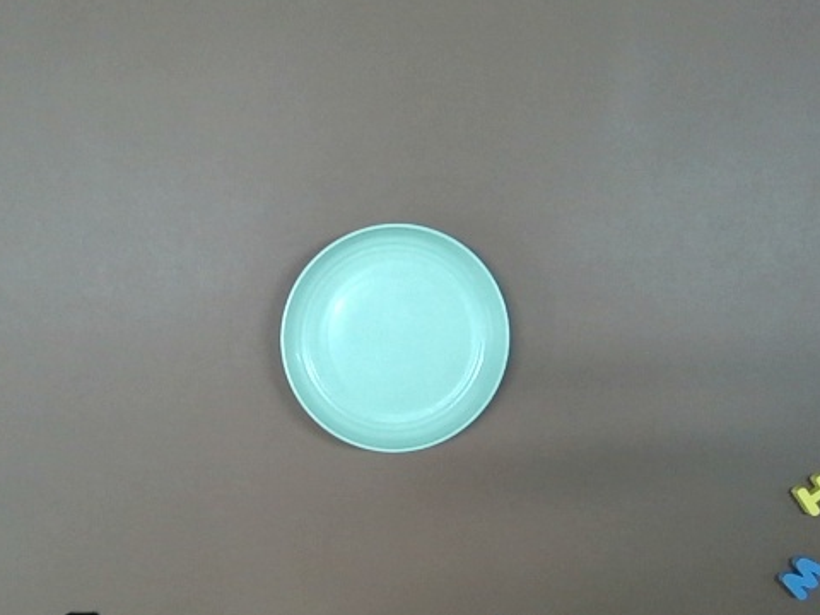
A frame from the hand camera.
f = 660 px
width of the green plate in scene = 20 centimetres.
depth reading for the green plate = 60 centimetres.
